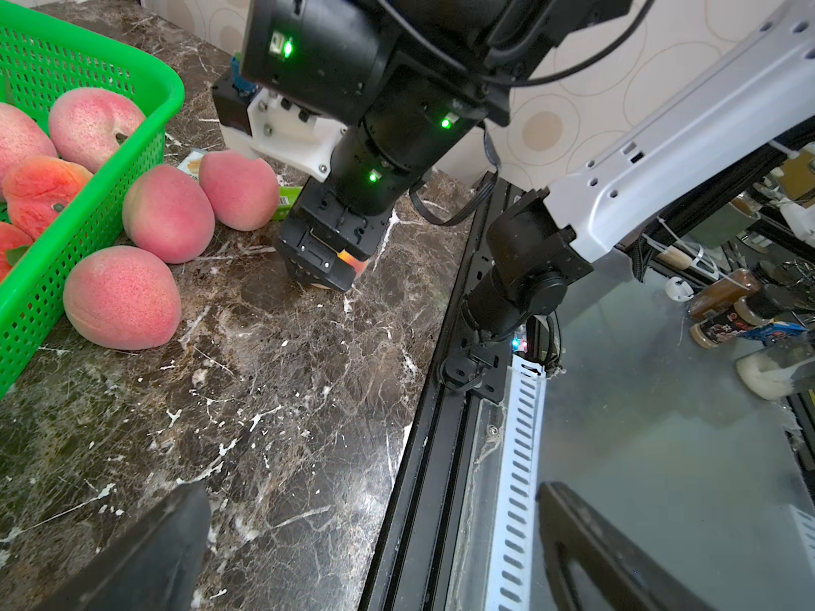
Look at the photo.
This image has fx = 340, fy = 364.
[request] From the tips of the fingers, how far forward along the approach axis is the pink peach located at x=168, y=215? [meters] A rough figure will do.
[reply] About 0.23m
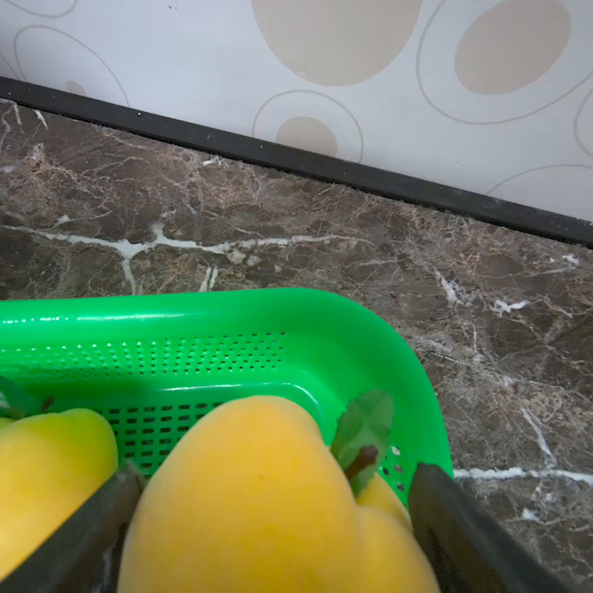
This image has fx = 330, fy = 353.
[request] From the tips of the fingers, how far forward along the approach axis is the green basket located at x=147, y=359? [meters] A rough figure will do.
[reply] About 0.09m
